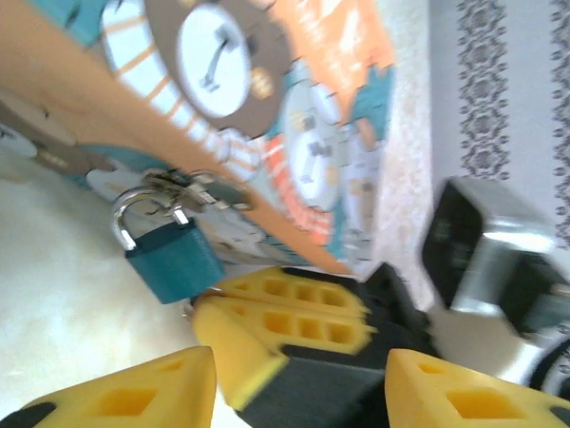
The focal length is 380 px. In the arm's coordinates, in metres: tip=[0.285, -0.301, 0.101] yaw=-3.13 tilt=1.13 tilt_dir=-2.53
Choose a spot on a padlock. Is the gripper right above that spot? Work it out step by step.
Padlock: pixel (173, 259)
Spot straight below the gripper: (98, 333)
Error right in the image ≈ -0.002 m
Error up in the image ≈ 0.027 m
Image right, in the arm's axes = (cos(yaw), sin(yaw)) = (cos(-3.13), sin(-3.13)) = (-1.000, -0.012)
Image up, in the arm's axes = (-sin(yaw), cos(yaw)) = (0.012, -1.000)
Move = error right × image right + error up × image up = -0.002 × (-1.000, -0.012) + 0.027 × (0.012, -1.000) = (0.002, -0.027) m
New position = tip + move = (0.285, -0.301) + (0.002, -0.027) = (0.287, -0.328) m
Length of the move = √(0.002² + (-0.027)²) = 0.027 m
Lined up (within 0.02 m)? 0.027 ≥ 0.02, so no
